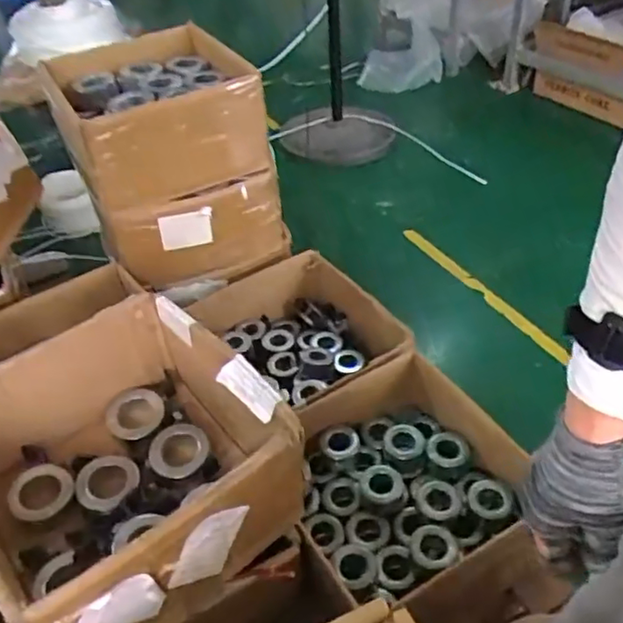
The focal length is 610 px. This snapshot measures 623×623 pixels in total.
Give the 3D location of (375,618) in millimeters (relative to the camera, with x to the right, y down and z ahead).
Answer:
(54, 263, 524)

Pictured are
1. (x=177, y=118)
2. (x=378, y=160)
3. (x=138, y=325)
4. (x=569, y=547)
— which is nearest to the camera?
(x=569, y=547)

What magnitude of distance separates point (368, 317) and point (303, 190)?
77.0 centimetres

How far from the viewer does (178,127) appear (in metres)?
0.925

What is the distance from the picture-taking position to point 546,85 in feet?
8.412

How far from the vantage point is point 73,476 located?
768 millimetres

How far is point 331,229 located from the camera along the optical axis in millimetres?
1882

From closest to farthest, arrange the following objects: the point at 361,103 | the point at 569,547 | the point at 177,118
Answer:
the point at 569,547 → the point at 177,118 → the point at 361,103

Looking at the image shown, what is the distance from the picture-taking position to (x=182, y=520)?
57.2 centimetres

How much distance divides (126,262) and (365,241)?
1.001m

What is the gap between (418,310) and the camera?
81.58 inches

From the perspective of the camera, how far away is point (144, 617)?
0.585 m

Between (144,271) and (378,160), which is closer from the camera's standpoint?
(144,271)

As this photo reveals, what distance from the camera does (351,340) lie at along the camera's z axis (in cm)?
120.6

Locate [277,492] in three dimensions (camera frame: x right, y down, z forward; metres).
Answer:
(-0.037, 0.197, 0.666)

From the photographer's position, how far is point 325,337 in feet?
3.867

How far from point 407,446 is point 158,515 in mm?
403

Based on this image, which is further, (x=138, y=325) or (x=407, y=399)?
(x=407, y=399)

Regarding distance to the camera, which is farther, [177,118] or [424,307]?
[424,307]

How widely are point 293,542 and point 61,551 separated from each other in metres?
0.263

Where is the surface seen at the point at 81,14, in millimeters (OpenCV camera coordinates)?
(-631, -813, 1678)

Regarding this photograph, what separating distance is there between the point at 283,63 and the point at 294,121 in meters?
0.476

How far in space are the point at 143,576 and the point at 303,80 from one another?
89.79 inches
